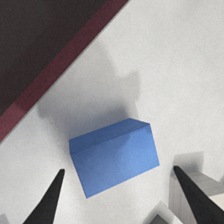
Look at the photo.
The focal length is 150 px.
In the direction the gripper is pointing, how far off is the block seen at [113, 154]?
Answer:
2.1 cm
